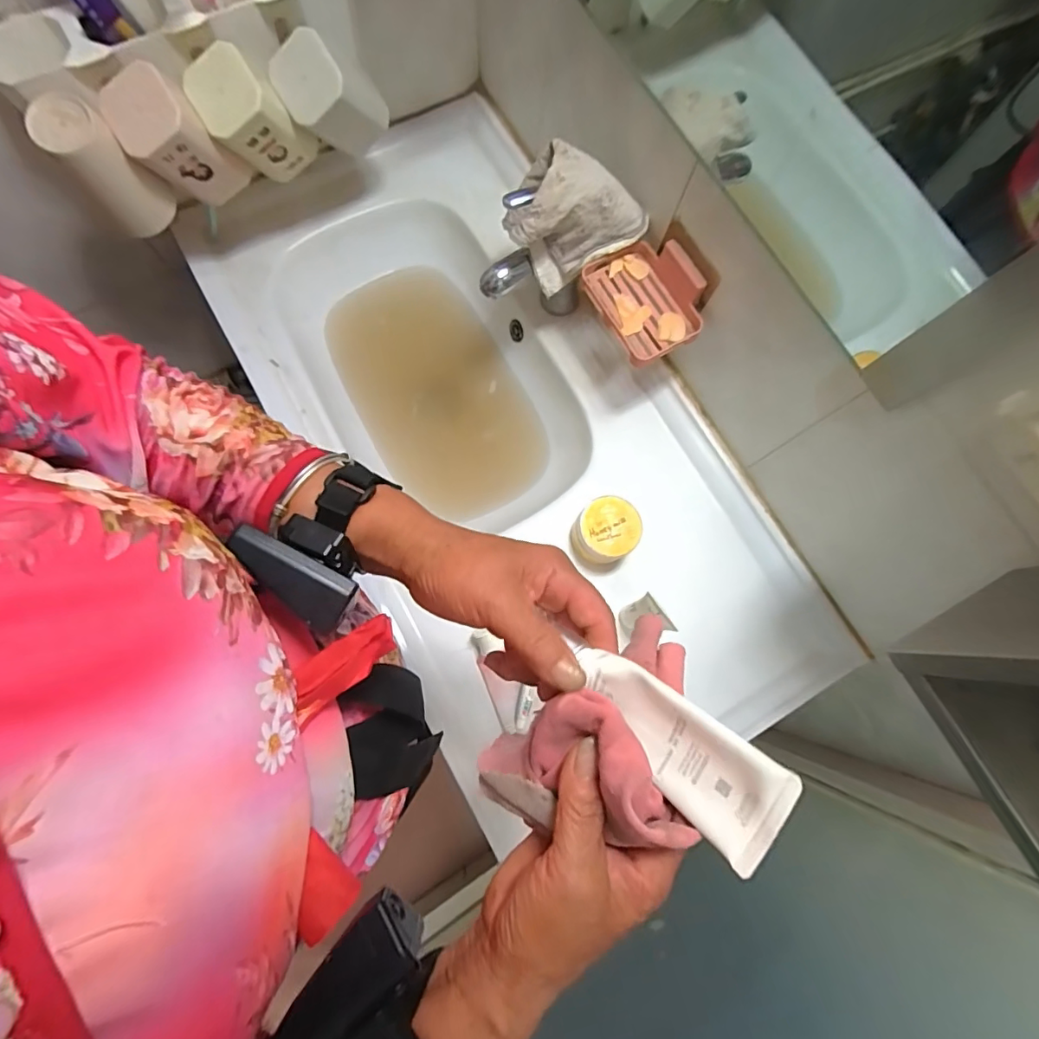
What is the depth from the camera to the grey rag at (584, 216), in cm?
52.7
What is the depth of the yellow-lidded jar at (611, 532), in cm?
58.7
